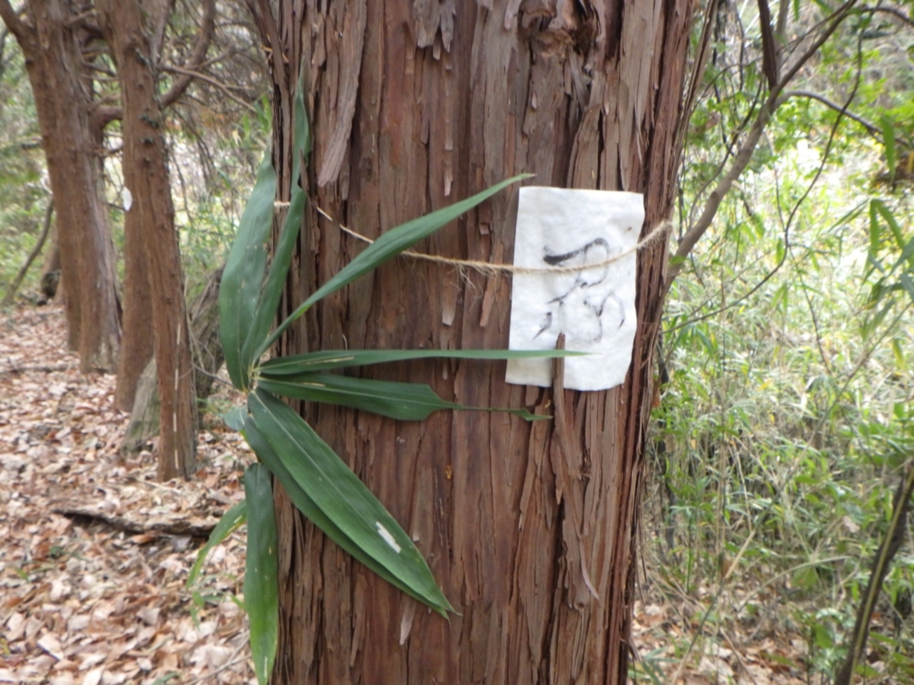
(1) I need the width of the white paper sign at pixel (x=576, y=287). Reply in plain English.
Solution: roughly 8.7 cm
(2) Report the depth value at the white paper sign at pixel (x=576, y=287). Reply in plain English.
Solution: That's 55.3 cm.
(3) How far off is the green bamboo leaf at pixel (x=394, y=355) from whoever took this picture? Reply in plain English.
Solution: The camera is 53.8 cm from the green bamboo leaf at pixel (x=394, y=355).
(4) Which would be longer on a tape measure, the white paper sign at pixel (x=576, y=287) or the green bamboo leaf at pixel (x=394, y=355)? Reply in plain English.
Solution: That would be the green bamboo leaf.
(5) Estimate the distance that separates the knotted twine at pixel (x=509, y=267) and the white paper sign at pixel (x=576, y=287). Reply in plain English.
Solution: Looks like 5.2 cm.
